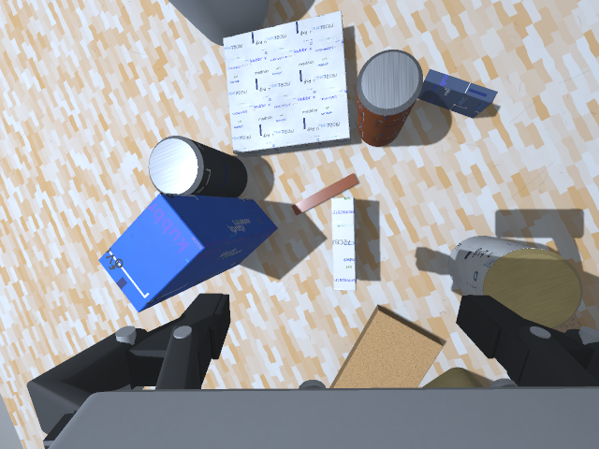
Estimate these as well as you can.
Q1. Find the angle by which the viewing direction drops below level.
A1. 77°

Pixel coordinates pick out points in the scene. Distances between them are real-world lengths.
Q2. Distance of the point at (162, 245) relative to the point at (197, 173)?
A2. 3.7 inches

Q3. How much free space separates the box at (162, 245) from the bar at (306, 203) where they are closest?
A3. 1.3 inches

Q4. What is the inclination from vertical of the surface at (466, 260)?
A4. 0°

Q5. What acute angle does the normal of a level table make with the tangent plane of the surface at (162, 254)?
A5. 90°

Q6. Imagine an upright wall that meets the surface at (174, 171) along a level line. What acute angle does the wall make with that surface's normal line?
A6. 0°

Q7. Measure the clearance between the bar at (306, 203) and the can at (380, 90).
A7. 1.6 inches

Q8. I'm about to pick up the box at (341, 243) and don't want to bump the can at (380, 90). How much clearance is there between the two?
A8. 2.8 inches

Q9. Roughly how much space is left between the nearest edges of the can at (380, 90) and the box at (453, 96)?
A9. 1.1 inches

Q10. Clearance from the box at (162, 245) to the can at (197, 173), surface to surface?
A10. 0.6 inches

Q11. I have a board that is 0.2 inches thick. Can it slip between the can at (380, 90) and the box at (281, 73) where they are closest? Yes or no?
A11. yes

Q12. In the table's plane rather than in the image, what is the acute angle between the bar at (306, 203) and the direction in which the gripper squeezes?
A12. 29°

